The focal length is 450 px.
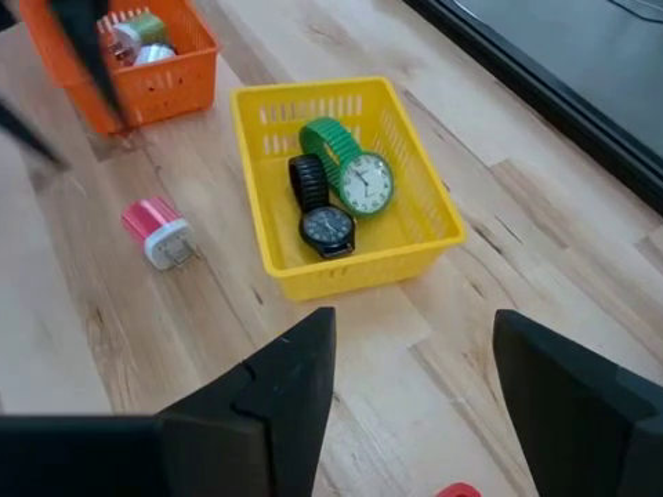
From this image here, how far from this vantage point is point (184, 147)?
35.7 centimetres

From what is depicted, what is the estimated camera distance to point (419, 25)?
482 millimetres

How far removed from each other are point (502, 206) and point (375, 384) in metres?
0.174

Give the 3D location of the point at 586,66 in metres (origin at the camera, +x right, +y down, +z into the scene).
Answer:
(1.224, -0.874, 2.053)

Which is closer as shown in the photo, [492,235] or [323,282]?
[323,282]

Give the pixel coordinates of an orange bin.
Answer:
[138, 58]

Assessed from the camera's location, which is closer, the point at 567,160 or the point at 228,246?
the point at 228,246

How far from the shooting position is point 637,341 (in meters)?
0.275

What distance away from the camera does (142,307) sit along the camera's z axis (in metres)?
0.279

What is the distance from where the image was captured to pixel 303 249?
1.003ft

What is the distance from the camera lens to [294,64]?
427mm

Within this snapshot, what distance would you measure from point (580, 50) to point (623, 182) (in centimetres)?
223.2

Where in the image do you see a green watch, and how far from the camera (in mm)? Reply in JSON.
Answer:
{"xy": [344, 163], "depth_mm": 301}

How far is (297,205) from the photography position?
325mm

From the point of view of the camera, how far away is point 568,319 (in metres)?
0.283

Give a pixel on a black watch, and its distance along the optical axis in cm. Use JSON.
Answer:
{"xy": [318, 209], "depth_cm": 30.4}

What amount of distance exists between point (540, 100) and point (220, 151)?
0.290 meters

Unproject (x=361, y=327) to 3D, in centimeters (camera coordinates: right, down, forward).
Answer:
(1.9, 4.9, 27.5)

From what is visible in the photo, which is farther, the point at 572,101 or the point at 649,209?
the point at 572,101
